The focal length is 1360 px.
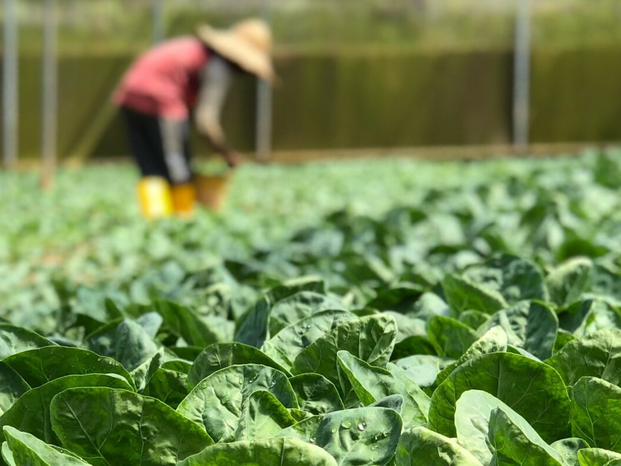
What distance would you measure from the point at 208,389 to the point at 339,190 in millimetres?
9827

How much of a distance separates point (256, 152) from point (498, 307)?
14385 millimetres

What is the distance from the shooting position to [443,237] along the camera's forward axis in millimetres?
4078

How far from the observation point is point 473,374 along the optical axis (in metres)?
1.46

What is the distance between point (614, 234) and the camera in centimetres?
407

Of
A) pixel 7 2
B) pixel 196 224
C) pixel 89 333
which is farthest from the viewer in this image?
pixel 7 2

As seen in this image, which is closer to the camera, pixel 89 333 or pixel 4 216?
pixel 89 333

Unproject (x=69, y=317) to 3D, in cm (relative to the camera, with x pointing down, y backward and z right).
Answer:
(15, -232, -42)

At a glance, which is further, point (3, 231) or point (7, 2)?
point (7, 2)

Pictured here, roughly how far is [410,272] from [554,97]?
14675mm

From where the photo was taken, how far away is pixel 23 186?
41.7ft

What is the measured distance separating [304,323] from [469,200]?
132 inches

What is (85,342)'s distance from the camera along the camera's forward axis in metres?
1.88

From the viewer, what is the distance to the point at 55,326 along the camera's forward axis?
2301 millimetres

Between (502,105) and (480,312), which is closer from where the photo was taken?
(480,312)

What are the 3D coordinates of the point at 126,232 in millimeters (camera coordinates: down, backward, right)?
(-3, -6814, -931)

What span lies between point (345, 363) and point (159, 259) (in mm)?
4137

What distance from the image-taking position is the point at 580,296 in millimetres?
2333

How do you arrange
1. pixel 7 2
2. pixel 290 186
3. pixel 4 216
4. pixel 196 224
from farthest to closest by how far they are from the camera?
pixel 7 2 > pixel 290 186 > pixel 4 216 > pixel 196 224

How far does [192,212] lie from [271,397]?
7.36m

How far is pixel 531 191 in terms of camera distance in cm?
595

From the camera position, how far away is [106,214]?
9014 mm

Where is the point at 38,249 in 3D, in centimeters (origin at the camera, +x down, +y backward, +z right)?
(9, -698, -141)
